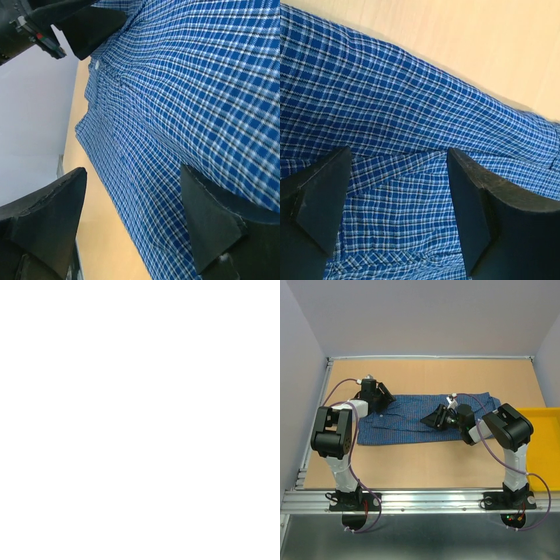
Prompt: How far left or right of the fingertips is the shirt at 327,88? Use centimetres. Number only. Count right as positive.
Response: -3.4

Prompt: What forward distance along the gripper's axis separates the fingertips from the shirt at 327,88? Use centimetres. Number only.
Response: 1.4

